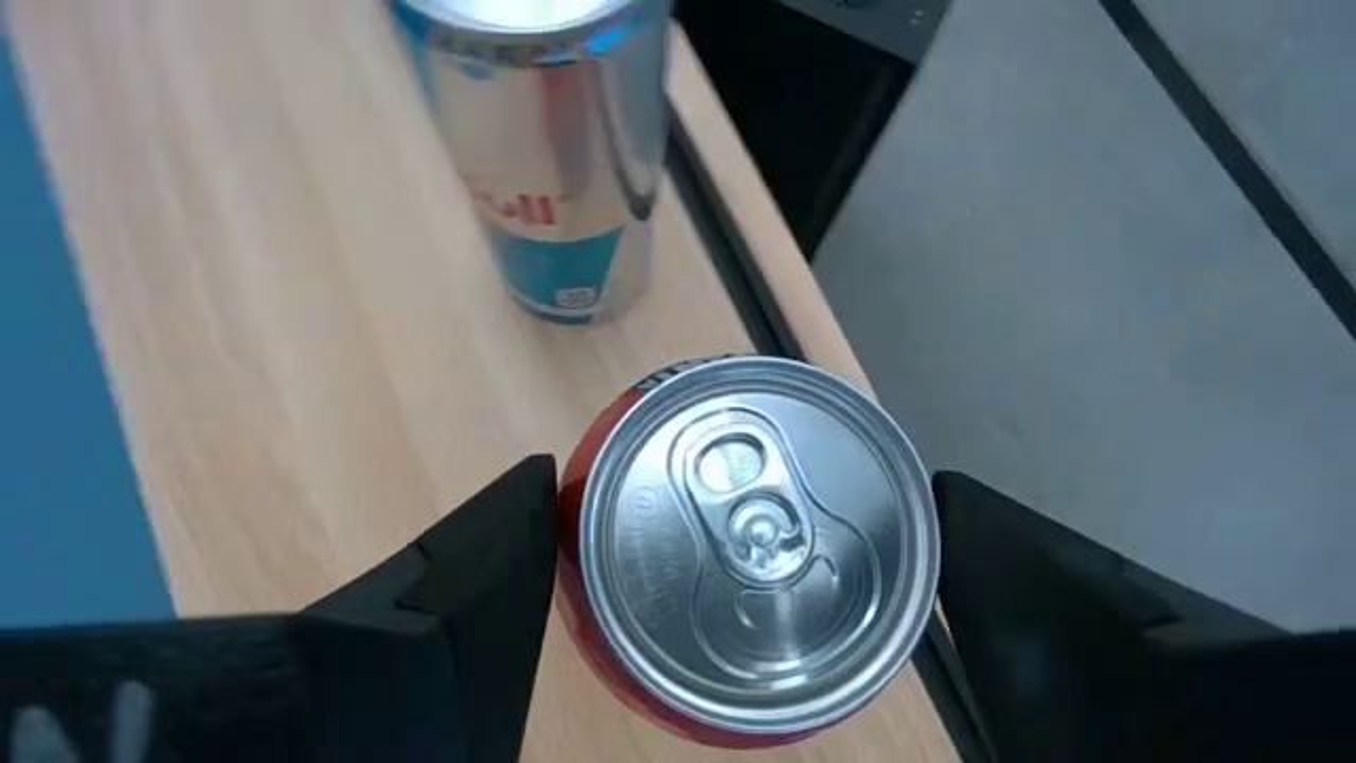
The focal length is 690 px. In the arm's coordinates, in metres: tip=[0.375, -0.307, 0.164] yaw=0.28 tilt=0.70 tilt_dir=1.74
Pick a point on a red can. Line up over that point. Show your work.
Red can: pixel (755, 541)
Where the gripper would land: (752, 500)
Error right in the picture ≈ -0.002 m
Error up in the picture ≈ -0.008 m
Picture right, in the arm's axes = (cos(yaw), sin(yaw)) = (cos(0.28), sin(0.28)) = (0.961, 0.276)
Picture up, in the arm's axes = (-sin(yaw), cos(yaw)) = (-0.276, 0.961)
Move = error right × picture right + error up × picture up = -0.002 × (0.961, 0.276) + (-0.008) × (-0.276, 0.961) = (0.000, -0.008) m
Target = tip + move = (0.375, -0.307) + (0.000, -0.008) = (0.375, -0.315) m
Distance to move = √(0.000² + (-0.008)²) = 0.008 m
Lined up before moving (within 0.02 m)? 0.008 < 0.02, so yes
